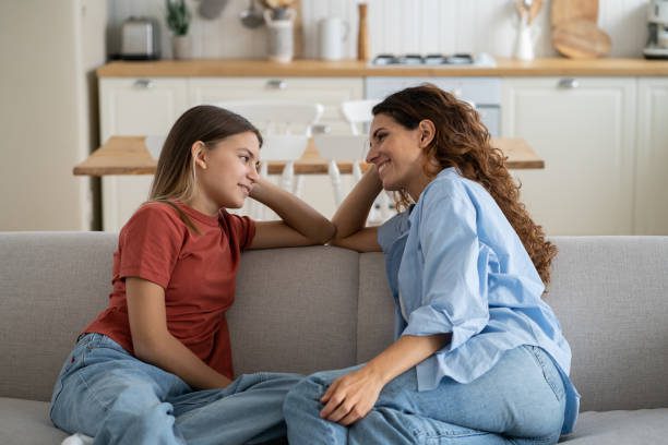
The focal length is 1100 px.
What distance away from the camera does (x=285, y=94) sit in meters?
5.00

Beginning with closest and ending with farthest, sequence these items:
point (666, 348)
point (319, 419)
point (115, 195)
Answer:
point (319, 419) → point (666, 348) → point (115, 195)

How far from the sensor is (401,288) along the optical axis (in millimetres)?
2148

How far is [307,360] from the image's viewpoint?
7.87 feet

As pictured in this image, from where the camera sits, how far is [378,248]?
2.46 m

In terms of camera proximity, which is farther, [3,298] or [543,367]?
[3,298]

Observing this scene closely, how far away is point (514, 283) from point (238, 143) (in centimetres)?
67

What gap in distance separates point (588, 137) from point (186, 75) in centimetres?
186

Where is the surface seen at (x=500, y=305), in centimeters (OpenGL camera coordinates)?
(31, -16, -206)

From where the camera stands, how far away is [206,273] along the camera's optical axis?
229 cm

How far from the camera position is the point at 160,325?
2.15 meters

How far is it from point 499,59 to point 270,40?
1.13 meters

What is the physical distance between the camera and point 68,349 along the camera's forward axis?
2.41m

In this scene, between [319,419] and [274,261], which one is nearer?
[319,419]

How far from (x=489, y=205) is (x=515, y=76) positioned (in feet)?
9.75

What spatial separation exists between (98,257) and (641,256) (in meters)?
1.20

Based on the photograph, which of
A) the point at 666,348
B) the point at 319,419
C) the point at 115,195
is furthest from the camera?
the point at 115,195

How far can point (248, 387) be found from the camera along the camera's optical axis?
2123 millimetres

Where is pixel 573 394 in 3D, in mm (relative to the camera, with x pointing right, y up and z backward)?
(453, -325, -2076)

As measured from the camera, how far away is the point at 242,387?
2109 mm

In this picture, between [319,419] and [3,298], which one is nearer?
[319,419]

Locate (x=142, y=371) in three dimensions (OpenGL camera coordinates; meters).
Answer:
(-0.37, -0.29, -2.12)

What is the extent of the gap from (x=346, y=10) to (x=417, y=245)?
3630mm
